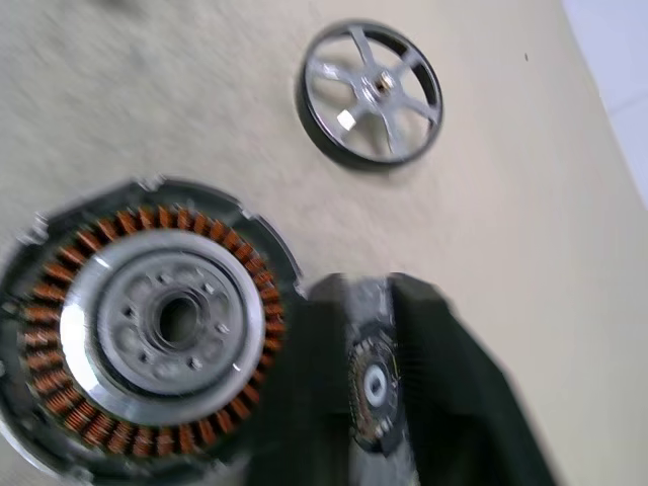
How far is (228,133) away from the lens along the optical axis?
0.177 metres

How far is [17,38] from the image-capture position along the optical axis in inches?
5.41

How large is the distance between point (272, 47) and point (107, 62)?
3.31 inches

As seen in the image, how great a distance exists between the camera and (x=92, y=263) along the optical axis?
11.2cm

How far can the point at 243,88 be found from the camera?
0.188m

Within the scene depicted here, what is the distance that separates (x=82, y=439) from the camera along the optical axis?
102 millimetres

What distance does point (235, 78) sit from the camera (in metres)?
0.187

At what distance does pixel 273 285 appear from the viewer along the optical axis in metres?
0.144

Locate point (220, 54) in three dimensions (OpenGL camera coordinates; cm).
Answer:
(-4.8, 8.9, -18.6)

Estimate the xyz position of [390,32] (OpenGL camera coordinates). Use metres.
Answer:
(0.037, 0.116, -0.217)

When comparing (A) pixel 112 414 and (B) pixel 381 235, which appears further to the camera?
(B) pixel 381 235

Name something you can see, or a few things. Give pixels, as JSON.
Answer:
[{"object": "lid", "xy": [370, 391]}]

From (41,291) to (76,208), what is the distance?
0.024m

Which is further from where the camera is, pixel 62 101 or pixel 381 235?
pixel 381 235

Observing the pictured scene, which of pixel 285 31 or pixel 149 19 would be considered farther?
pixel 285 31

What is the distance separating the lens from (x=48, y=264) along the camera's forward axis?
10.7 cm

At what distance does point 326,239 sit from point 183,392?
98 mm

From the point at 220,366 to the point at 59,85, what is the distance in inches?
4.51
